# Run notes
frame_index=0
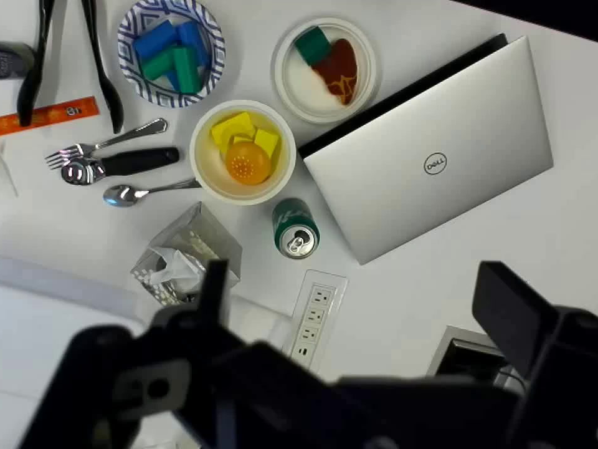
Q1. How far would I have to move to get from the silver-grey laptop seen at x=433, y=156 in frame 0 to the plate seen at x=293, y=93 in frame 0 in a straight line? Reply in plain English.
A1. The distance of the silver-grey laptop seen at x=433, y=156 in frame 0 from the plate seen at x=293, y=93 in frame 0 is about 22.9 cm.

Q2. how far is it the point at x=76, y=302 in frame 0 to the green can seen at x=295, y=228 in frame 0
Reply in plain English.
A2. The estimated distance from the green can seen at x=295, y=228 in frame 0 to the point at x=76, y=302 in frame 0 is 34.1 cm.

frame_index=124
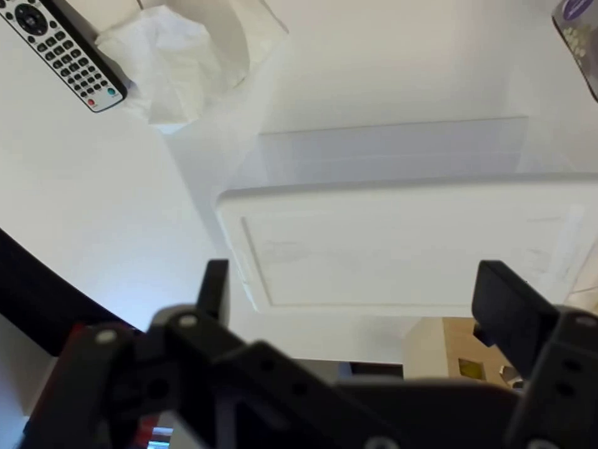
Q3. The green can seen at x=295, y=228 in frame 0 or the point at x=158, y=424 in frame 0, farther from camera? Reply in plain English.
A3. Ranking the green can seen at x=295, y=228 in frame 0 and the point at x=158, y=424 in frame 0 by depth, the farther comes out as the point at x=158, y=424 in frame 0.

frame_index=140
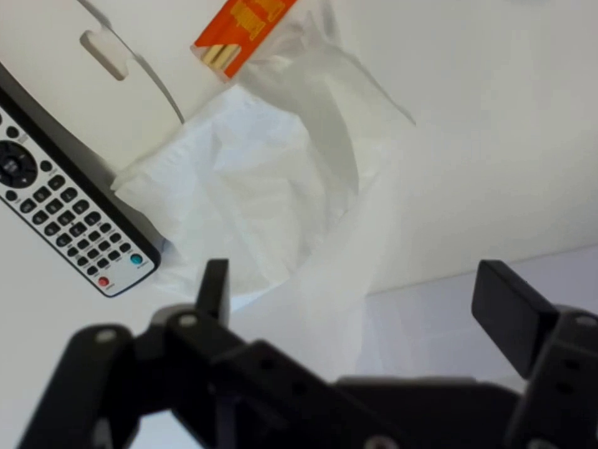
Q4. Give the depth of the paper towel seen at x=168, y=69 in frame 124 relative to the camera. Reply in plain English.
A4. From the lens, the paper towel seen at x=168, y=69 in frame 124 is about 41.9 cm away.

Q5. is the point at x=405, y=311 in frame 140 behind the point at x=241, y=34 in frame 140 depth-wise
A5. Yep

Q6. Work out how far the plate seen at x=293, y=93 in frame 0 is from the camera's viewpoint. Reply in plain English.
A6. Seen from the camera, the plate seen at x=293, y=93 in frame 0 lies at a depth of 68.8 cm.

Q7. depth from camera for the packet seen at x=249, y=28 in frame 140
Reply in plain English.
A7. Looking through the camera, the packet seen at x=249, y=28 in frame 140 is about 24.7 cm away.

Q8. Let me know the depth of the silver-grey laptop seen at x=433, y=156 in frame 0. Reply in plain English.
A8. The silver-grey laptop seen at x=433, y=156 in frame 0 is at a depth of 69.9 cm.

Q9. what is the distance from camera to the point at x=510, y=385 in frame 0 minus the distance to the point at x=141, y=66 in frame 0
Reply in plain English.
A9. Measured from the camera, the point at x=510, y=385 in frame 0 sits behind the point at x=141, y=66 in frame 0 by 28.3 cm.

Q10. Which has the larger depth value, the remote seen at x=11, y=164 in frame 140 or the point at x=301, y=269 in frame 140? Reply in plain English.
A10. When the remote seen at x=11, y=164 in frame 140 and the point at x=301, y=269 in frame 140 are compared by camera distance, the farther is the point at x=301, y=269 in frame 140.

